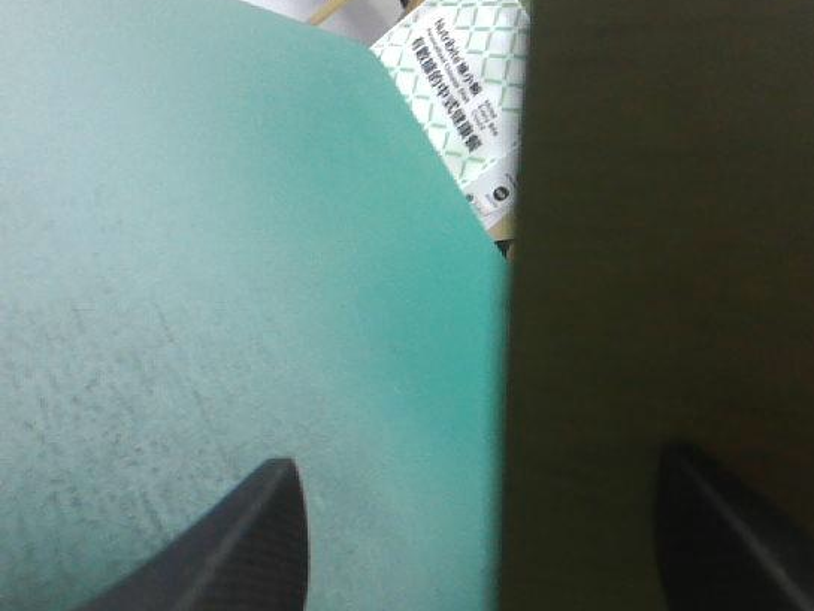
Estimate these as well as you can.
What lateral offset separates the teal-green cover near (181,287) from the gripper's fingertips (centimeters)?
left 16.8
How far ahead along the tool axis is the teal-green cover near (181,287) from the TCP (centimeters)? Just the number.
31.0
